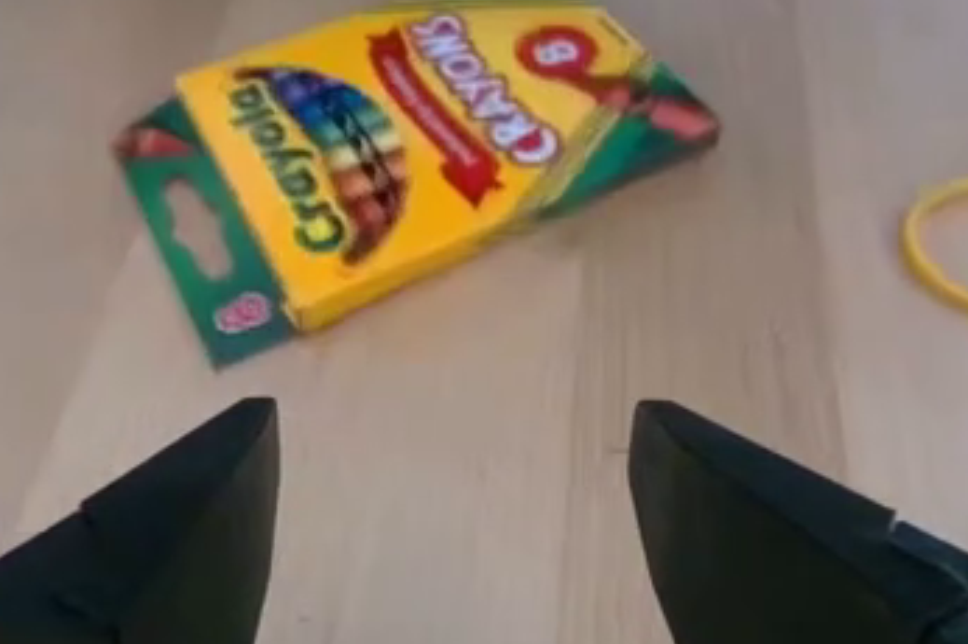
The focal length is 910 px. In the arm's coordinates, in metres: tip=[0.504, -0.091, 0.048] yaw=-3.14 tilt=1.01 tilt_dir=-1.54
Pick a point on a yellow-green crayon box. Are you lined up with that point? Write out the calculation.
Yellow-green crayon box: pixel (404, 121)
Going straight down, the gripper lands at: (447, 585)
Offset right in the picture ~ -0.005 m
Offset up in the picture ~ 0.093 m
Picture right, in the arm's axes = (cos(yaw), sin(yaw)) = (cos(-3.14), sin(-3.14)) = (-1.000, -0.002)
Picture up, in the arm's axes = (-sin(yaw), cos(yaw)) = (0.002, -1.000)
Move = offset right * picture right + offset up * picture up = -0.005 * (-1.000, -0.002) + 0.093 * (0.002, -1.000) = (0.005, -0.093) m
New position = tip + move = (0.504, -0.091) + (0.005, -0.093) = (0.509, -0.184) m
Distance to move = sqrt(0.005**2 + (-0.093)**2) = 0.093 m
Lined up (within 0.02 m)? 0.093 >= 0.02, so no
